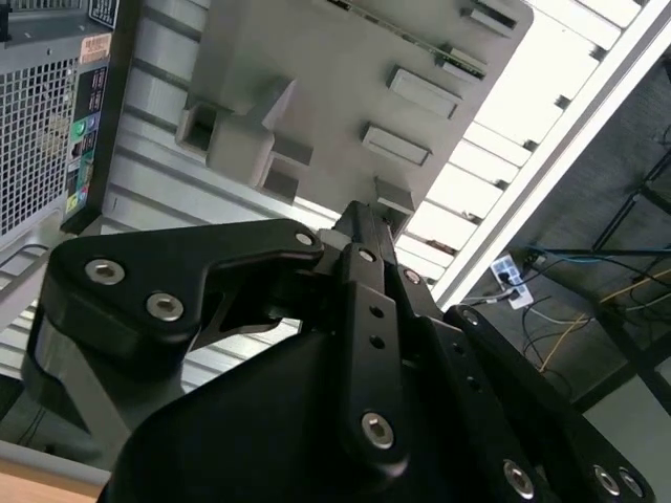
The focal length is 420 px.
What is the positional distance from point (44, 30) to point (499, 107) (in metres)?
0.32

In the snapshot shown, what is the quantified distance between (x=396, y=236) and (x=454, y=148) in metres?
0.09

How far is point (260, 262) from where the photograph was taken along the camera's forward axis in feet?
0.34

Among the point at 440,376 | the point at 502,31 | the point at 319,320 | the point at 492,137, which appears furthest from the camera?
the point at 492,137

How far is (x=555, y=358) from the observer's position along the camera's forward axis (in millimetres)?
1575

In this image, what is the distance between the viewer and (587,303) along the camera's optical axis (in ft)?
4.55

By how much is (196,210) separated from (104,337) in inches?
13.39

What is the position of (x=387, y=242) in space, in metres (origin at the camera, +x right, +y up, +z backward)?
(0.019, 0.002, -0.151)

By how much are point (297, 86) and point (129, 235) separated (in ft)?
0.88

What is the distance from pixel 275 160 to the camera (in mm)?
353

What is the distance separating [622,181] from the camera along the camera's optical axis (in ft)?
4.00

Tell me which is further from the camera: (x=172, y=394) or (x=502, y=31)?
(x=502, y=31)

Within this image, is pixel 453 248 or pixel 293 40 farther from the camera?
pixel 453 248

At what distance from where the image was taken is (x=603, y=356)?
1.56 m

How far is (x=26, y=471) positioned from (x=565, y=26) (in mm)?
1166

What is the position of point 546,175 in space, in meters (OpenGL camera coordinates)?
(0.186, 0.064, -0.360)

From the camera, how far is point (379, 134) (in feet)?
1.09

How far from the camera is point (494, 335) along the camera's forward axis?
118 millimetres

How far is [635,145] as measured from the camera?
1.16 m

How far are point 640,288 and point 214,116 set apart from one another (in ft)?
5.08

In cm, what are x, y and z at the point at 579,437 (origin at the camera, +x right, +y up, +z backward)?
(5.3, -4.1, -8.9)

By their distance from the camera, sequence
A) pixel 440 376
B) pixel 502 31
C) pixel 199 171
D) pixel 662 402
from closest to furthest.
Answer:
pixel 440 376
pixel 502 31
pixel 199 171
pixel 662 402

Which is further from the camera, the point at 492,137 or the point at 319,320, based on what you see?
the point at 492,137
